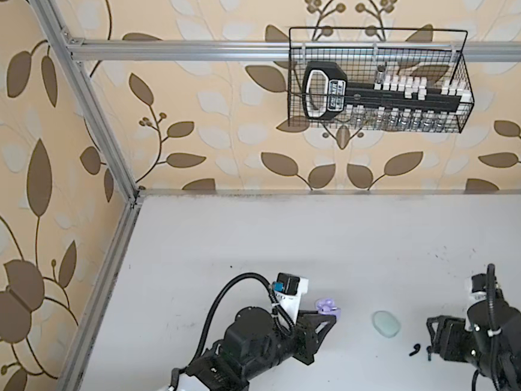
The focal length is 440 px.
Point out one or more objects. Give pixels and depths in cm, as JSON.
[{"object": "black tool in basket", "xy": [328, 91], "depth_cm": 84.7}]
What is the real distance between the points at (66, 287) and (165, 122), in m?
0.448
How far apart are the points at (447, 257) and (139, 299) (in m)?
0.741
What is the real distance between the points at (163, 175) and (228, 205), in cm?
20.0
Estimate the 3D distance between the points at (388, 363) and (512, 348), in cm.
37.3
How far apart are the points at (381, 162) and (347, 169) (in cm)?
9.2
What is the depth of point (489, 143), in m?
1.126
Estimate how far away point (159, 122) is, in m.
1.094
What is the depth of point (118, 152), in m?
1.156
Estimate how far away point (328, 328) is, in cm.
78.4
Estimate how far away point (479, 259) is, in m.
1.096
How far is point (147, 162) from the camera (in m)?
1.196
